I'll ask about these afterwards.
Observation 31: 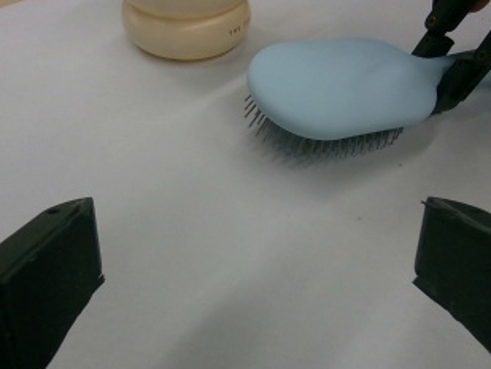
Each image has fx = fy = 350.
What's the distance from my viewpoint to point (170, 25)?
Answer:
It's 240 millimetres away.
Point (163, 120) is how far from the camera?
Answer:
About 226 millimetres from the camera.
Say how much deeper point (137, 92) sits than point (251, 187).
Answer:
Roughly 45 millimetres farther from the camera.
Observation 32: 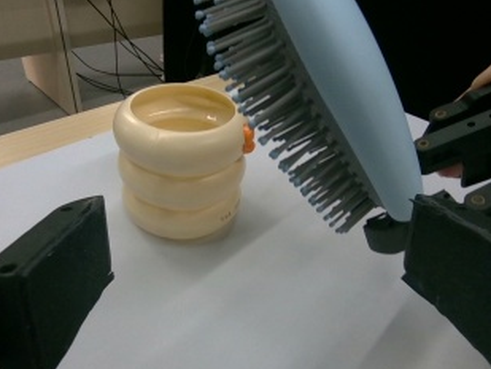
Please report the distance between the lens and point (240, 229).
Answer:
It's 303 millimetres away.
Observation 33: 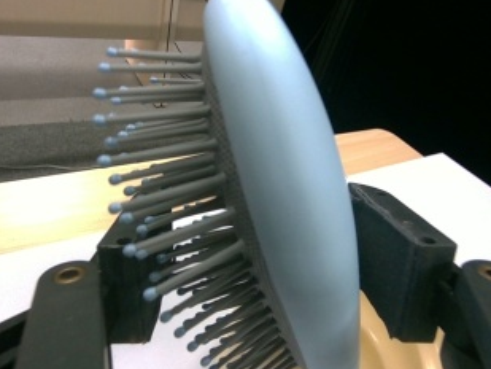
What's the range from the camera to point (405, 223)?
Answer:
Maybe 83 millimetres.
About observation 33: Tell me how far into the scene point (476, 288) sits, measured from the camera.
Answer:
It's 65 millimetres away.
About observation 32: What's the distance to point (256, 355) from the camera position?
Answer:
Close to 219 millimetres.
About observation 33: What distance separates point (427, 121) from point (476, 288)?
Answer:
roughly 1123 millimetres
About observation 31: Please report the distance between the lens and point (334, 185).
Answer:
I'd say 201 millimetres.
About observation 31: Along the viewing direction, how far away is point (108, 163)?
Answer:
I'd estimate 199 millimetres.
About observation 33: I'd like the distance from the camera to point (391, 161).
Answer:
I'd estimate 501 millimetres.
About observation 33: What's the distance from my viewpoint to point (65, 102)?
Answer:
1527 millimetres, roughly.
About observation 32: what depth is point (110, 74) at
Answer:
2037 millimetres from the camera.
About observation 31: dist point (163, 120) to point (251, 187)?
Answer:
roughly 79 millimetres
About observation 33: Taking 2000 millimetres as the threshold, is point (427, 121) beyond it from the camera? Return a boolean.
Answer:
False
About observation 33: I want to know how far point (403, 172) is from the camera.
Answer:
I'd say 443 millimetres.
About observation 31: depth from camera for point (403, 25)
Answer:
327 millimetres, roughly.
